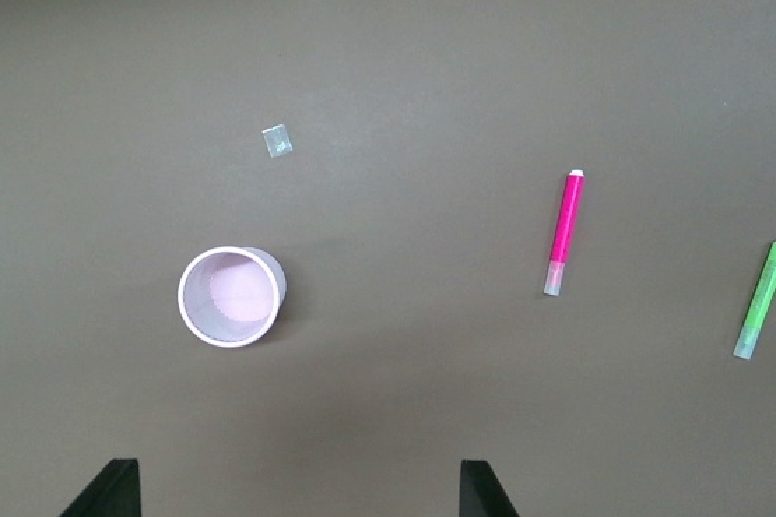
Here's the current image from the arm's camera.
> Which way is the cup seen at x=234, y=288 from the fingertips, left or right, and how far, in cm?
Left: 9.5 cm.
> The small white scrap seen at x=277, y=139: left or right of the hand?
Left.
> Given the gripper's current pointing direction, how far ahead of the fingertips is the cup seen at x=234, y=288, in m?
About 0.395 m.
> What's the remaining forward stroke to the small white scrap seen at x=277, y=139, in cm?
About 40.7 cm.
